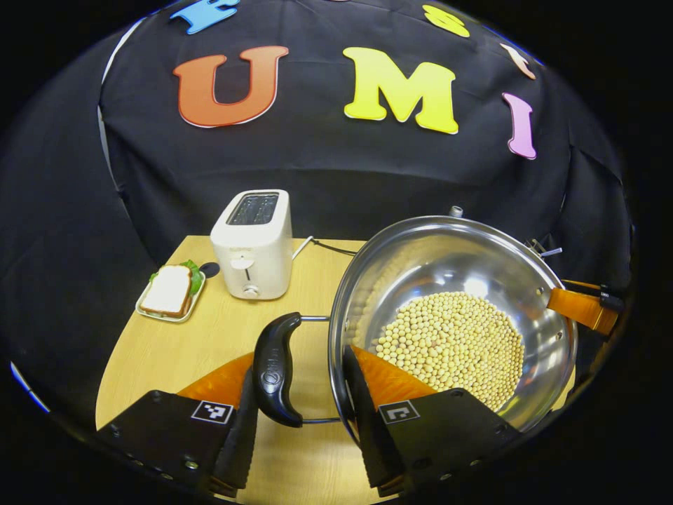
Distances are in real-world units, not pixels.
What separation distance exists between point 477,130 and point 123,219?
1.14 meters

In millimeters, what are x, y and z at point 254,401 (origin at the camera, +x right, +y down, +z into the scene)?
(-38, 85, 83)

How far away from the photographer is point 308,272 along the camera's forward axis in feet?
1.59

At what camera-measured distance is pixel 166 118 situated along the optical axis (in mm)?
362

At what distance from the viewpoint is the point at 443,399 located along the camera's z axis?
0.07 metres

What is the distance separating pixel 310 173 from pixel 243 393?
0.59 metres

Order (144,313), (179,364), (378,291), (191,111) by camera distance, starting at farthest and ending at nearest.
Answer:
(191,111) > (144,313) > (179,364) > (378,291)

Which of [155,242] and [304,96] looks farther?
[155,242]

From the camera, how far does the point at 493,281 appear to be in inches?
8.89

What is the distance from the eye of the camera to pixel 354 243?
58.3cm

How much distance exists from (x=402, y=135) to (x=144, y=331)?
2.680ft

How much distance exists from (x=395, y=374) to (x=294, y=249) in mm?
476

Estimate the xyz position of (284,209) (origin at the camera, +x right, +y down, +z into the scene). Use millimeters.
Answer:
(-94, -91, 400)

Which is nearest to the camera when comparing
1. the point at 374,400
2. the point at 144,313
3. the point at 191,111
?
the point at 374,400

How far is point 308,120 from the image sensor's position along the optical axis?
18.89 inches

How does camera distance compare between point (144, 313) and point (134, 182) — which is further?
point (134, 182)

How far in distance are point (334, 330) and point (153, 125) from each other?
0.70 m

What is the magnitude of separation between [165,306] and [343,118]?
2.086 feet

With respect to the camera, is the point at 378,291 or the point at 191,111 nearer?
the point at 378,291

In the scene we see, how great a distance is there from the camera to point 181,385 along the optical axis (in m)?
0.23

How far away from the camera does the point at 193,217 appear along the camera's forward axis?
0.57 m

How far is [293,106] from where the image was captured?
444 mm

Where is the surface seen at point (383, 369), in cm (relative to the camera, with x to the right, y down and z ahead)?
(2.8, 7.4, 10.9)
